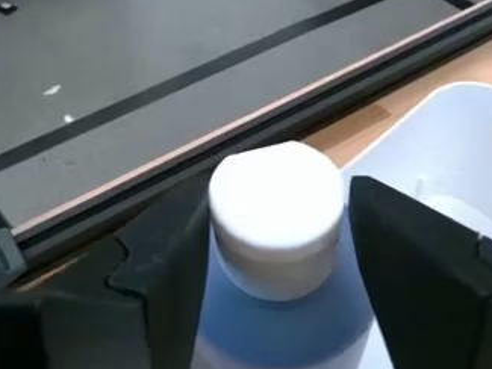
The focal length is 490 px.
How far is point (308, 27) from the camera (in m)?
1.814
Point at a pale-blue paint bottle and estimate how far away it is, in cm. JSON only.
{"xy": [277, 248], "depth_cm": 8.5}
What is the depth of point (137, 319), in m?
0.056
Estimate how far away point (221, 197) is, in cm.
9.1
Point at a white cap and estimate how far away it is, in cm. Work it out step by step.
Position in the image: (274, 198)
Opposite edges: (264, 147), (300, 297)
Size in the image = sqrt((300 - 264)**2 + (297 - 147)**2) = 154 px
Actual size ~ 2.9 cm
Distance from the camera = focal length * actual size / size in the image = 490 * 2.9 / 154 = 9.2 cm
